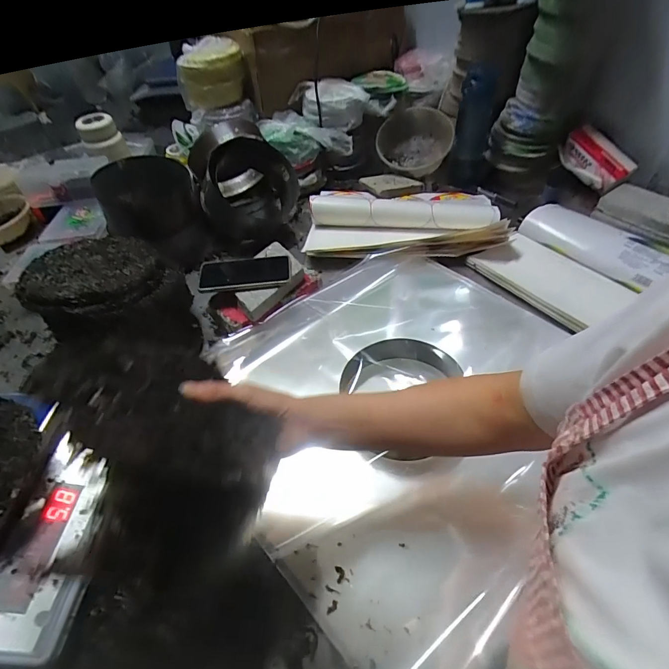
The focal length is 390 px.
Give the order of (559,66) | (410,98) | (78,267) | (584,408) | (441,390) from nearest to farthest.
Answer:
(584,408) < (441,390) < (78,267) < (559,66) < (410,98)

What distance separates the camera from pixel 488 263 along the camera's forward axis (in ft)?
2.675

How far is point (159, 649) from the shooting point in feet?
1.378

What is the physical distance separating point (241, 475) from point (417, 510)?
1.085ft

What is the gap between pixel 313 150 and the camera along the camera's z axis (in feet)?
3.289

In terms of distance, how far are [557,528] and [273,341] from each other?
535 mm

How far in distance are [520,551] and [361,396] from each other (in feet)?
0.868

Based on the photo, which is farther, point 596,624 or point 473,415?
point 473,415

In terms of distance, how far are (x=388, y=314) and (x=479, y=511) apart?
1.197ft

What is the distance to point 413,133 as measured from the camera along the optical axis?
107.1 centimetres

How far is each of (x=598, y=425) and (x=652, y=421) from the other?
0.035m

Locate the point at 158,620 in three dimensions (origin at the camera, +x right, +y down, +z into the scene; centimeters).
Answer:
(-19.2, 31.1, 43.1)

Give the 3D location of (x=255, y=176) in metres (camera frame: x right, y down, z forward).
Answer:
(-0.203, -0.407, 1.019)

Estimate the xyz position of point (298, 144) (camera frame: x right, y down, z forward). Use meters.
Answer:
(-0.090, -0.481, 0.999)

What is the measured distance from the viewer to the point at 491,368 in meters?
0.687

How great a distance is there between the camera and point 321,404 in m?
0.398

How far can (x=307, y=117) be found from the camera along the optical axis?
1.041 m

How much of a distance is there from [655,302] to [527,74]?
830 mm

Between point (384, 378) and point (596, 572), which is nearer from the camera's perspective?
point (596, 572)

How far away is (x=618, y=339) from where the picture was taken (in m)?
0.275

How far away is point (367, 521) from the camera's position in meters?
0.497

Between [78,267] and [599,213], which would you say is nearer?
[78,267]

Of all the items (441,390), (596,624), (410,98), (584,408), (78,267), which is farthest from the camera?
(410,98)
